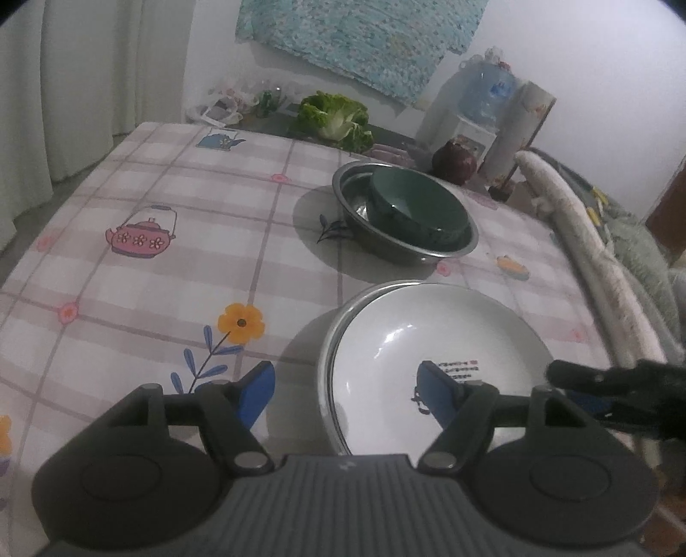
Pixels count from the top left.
Seen from the camera, the steel basin @ [386, 249] lies at a depth of 12.0 inches.
The camera is separated from the worktop @ [172, 279] by 9.4 inches.
The green bowl @ [412, 206] appears at a camera distance of 12.2 inches.
Looking through the camera, the surface at [92, 215] is about 9.9 inches away.
